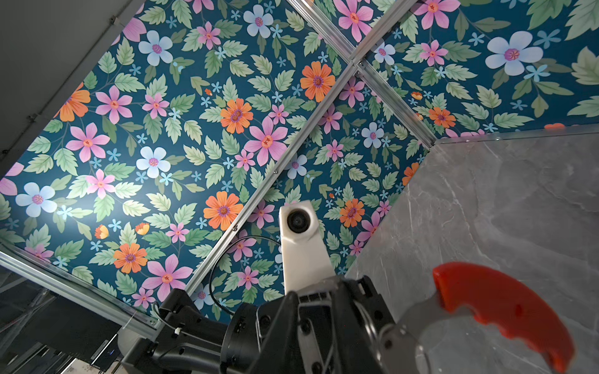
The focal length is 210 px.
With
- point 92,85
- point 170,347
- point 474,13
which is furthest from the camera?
point 92,85

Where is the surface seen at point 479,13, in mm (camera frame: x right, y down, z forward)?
(306, -292, 391)

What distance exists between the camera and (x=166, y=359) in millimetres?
258

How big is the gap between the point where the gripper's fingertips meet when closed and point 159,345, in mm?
298

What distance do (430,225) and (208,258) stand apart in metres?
0.656

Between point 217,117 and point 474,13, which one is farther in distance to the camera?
point 217,117

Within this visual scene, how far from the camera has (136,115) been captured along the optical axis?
614 mm

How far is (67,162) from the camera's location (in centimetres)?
59.3

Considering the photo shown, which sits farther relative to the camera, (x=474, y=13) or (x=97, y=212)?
(x=97, y=212)

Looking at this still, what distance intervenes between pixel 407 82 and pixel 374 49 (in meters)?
0.138

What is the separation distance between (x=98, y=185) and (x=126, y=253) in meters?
0.205

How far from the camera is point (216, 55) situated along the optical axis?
636 mm

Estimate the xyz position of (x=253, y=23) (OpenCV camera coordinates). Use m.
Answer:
(-0.188, -0.453, 0.646)

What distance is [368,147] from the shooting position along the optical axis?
2.533 feet

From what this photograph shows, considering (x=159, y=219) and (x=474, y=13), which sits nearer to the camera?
(x=474, y=13)

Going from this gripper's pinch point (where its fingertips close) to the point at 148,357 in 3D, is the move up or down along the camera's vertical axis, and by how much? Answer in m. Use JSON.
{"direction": "down", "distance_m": 0.155}

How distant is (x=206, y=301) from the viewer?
0.704 meters

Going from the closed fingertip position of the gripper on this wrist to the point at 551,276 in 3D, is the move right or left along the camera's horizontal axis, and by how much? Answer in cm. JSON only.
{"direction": "right", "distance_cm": 35.8}

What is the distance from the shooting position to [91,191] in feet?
1.998

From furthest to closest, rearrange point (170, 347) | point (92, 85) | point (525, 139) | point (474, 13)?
1. point (92, 85)
2. point (525, 139)
3. point (474, 13)
4. point (170, 347)

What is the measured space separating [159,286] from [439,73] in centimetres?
101.1

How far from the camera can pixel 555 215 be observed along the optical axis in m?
0.355

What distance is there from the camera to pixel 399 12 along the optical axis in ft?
1.515

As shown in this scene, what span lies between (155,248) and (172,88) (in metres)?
0.464

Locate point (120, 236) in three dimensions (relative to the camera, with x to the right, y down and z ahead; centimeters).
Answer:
(-58.3, 15.8, 63.2)

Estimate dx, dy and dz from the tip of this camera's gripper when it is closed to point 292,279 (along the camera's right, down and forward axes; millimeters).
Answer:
(-16, 26, 79)

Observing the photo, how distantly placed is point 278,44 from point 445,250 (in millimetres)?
718
